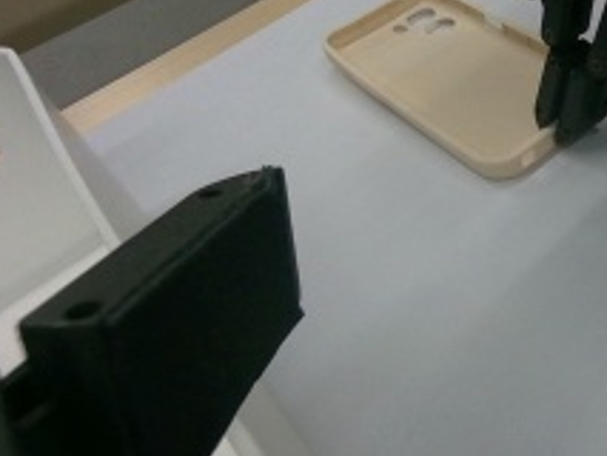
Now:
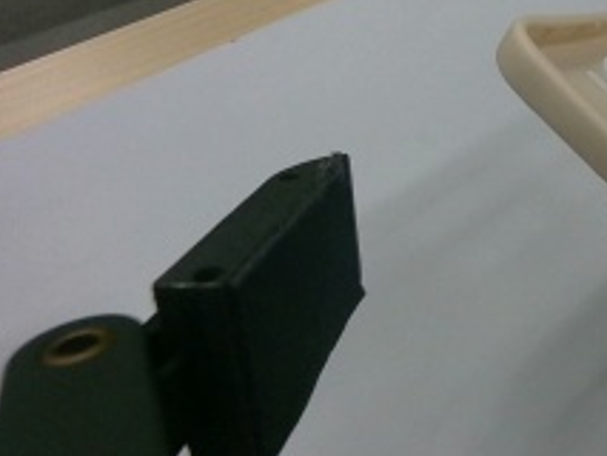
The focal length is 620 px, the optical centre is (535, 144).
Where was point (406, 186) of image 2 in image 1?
[475, 50]
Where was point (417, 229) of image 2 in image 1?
[488, 73]
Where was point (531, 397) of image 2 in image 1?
[593, 152]
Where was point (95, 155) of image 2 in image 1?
[238, 77]
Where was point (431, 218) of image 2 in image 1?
[499, 64]
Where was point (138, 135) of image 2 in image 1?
[266, 60]
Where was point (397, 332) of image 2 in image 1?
[482, 133]
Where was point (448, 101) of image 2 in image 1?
out of view
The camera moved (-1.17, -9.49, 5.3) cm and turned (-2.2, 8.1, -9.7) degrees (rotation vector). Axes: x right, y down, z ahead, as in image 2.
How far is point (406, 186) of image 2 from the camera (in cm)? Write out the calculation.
Same point in image 1: (475, 50)
Lens distortion: small
Corrected for the turn = (475, 50) rotated by (2.2, -8.1, 9.7) degrees = (404, 7)
Disparity in y = 7 - 186 = -179 px
Pixels from centre = 7 - 144 = -137 px
Depth = (focal length × move down - pixels from centre × move ahead) / disparity = (620 × (-9.49) - (-137) × 5.3) / (-179) = (-5883.8 - (-726.1)) / (-179) = -5157.7 / (-179) = 28.8 cm
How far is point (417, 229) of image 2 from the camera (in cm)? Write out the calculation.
Same point in image 1: (488, 73)
Lens distortion: small
Corrected for the turn = (488, 73) rotated by (2.2, -8.1, 9.7) degrees = (413, 33)
Disparity in y = 33 - 229 = -196 px
Pixels from centre = 33 - 144 = -111 px
Depth = (focal length × move down - pixels from centre × move ahead) / disparity = (620 × (-9.49) - (-111) × 5.3) / (-196) = (-5883.8 - (-588.3)) / (-196) = -5295.5 / (-196) = 27.0 cm
